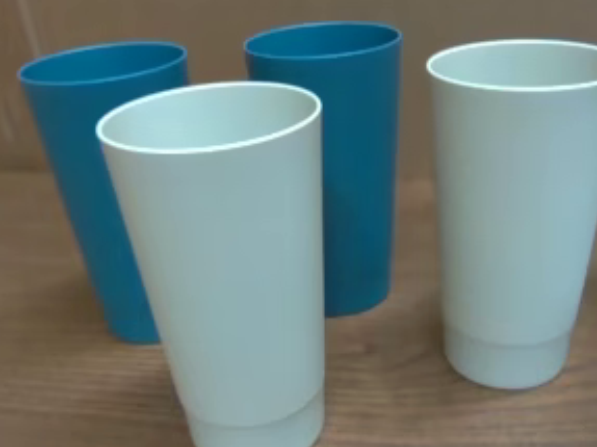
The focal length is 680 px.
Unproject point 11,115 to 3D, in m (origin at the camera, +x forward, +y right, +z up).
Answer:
(0.725, -0.296, 0.111)

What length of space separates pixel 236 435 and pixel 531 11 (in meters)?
0.408

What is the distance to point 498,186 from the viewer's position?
0.297 m

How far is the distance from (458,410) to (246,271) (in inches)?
6.00

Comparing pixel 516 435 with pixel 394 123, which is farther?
pixel 394 123

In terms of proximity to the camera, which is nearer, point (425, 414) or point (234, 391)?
point (234, 391)

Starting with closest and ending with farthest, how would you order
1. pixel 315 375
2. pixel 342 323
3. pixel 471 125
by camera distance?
pixel 471 125, pixel 315 375, pixel 342 323

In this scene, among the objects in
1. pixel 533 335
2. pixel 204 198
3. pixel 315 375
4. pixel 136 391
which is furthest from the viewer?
pixel 136 391

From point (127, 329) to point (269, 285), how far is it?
0.184m

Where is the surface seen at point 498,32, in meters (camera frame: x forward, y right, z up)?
(0.548, 0.163, 0.155)

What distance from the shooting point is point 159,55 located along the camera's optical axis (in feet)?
1.309

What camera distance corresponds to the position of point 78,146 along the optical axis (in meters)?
0.364

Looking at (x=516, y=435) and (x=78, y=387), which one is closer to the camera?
(x=516, y=435)

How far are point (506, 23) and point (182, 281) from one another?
1.287 feet

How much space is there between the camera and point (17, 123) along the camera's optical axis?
0.729m

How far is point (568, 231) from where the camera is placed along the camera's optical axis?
0.310m

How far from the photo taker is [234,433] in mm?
309

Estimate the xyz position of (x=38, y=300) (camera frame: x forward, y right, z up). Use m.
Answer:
(0.492, -0.185, -0.056)

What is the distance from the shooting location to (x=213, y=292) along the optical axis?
269 mm

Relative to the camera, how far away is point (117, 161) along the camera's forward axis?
0.833 feet

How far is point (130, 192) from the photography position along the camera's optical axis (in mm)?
259

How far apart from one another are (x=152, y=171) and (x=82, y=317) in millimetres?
254

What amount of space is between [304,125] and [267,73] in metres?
0.119
